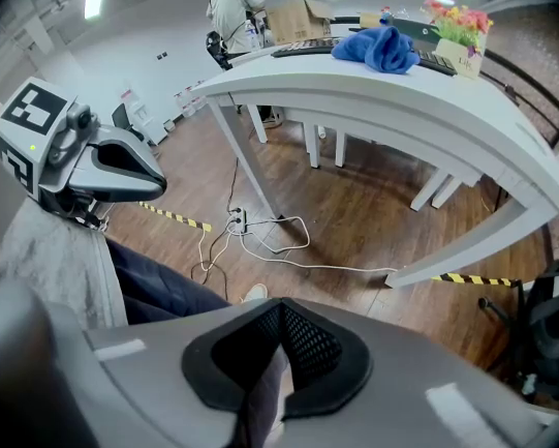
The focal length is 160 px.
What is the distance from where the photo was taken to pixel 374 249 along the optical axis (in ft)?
2.350

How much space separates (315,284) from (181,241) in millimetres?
984

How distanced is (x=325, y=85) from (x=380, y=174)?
3.265ft

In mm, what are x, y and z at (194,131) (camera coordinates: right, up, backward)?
(-1320, 1425, -2053)

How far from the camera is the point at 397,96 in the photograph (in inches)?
4.60

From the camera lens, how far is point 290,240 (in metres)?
0.860

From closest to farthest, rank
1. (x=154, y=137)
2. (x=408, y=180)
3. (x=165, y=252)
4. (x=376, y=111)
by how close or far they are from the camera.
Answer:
(x=376, y=111) → (x=408, y=180) → (x=165, y=252) → (x=154, y=137)

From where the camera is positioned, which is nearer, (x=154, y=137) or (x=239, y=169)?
(x=239, y=169)

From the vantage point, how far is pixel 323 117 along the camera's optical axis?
272 mm

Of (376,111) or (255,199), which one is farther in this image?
(255,199)

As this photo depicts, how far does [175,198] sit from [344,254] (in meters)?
1.511

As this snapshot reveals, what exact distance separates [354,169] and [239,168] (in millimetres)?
936

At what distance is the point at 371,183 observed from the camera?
0.900 meters

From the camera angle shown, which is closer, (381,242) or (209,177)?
(381,242)

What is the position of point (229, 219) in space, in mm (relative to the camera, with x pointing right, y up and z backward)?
(-338, 28, -1037)

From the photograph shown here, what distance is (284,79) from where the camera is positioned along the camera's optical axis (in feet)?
0.586

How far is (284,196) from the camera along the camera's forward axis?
102.3 centimetres

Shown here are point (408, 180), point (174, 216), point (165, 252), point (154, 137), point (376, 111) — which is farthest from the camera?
point (154, 137)

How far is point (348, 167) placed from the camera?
1010 millimetres

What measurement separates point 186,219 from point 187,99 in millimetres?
3006

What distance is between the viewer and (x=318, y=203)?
93.0 cm

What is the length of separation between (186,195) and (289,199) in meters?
0.979

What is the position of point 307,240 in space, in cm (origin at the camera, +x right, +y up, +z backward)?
(15.2, -9.0, -83.6)
